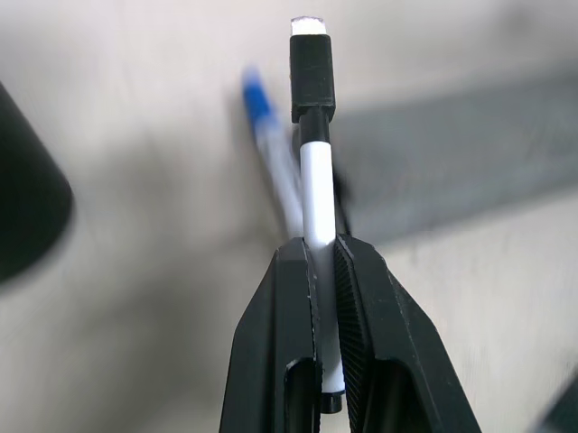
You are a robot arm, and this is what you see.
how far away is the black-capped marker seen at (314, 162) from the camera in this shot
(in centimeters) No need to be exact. The black-capped marker seen at (314, 162) sits about 10 cm away.
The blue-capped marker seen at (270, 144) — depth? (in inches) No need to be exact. That's 6 in.
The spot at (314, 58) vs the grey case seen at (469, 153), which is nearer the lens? Should be the spot at (314, 58).
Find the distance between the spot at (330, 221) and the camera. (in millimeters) That's 96 mm.
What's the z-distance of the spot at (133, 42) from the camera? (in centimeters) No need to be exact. 19 cm.
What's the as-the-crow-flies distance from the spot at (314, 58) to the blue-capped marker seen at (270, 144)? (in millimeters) I'd say 52 mm.
